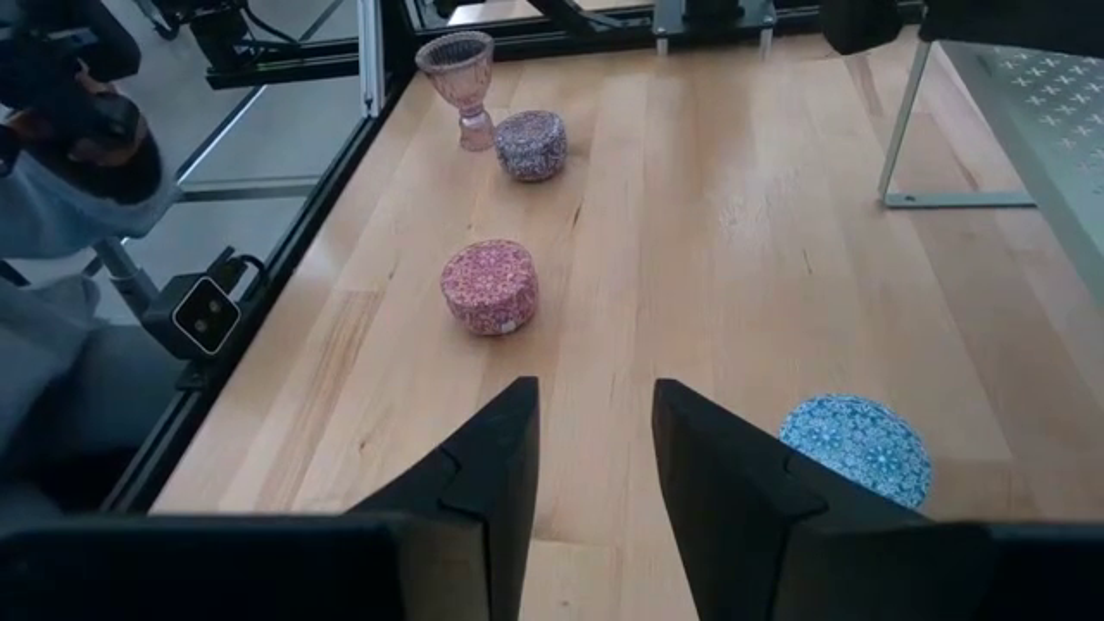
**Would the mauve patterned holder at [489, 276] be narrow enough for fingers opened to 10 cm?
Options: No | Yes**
Yes

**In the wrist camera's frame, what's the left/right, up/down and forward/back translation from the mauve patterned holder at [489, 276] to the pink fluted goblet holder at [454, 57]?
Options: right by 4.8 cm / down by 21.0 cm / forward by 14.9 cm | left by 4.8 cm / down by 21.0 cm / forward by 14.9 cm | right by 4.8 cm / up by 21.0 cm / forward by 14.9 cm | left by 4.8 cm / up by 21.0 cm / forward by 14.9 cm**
left by 4.8 cm / up by 21.0 cm / forward by 14.9 cm

